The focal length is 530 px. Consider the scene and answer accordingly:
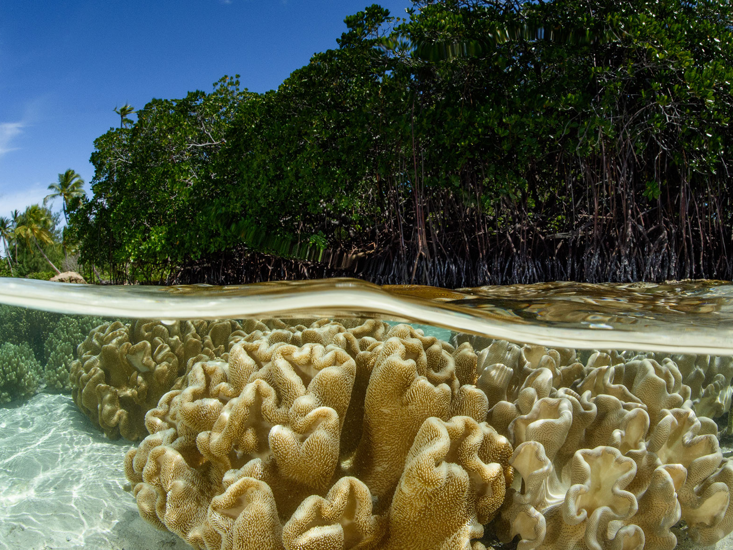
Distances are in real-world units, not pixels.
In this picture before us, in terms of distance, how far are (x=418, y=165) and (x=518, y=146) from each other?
94.9 inches

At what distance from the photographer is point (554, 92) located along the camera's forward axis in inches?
406

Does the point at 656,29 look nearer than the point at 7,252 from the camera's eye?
Yes

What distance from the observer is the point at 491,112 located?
10.5 m

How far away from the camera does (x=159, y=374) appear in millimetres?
3957

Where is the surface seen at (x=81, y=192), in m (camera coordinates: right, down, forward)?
(-23.48, -6.87, 48.69)

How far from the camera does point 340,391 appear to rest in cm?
267

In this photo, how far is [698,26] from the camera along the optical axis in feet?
32.6

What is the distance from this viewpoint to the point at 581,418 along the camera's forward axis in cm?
280

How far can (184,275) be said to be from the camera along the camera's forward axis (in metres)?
17.3

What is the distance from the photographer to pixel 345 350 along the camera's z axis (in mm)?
3067

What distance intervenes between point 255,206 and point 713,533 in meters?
12.0

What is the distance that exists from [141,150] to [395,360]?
15991mm

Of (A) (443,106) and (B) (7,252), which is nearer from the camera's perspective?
(A) (443,106)

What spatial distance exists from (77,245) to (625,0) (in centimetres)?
1857

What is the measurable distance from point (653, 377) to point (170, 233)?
13.9 metres

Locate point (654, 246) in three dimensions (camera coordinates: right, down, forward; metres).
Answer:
(5.95, -0.59, 10.21)

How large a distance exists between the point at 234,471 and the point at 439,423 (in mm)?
1009

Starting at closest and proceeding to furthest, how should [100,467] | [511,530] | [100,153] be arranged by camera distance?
[511,530], [100,467], [100,153]

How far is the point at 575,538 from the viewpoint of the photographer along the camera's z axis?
8.00ft

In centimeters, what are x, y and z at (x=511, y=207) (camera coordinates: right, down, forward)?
(332, -154, 1170)

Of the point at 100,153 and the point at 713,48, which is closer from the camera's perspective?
the point at 713,48

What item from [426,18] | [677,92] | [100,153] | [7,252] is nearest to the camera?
[677,92]
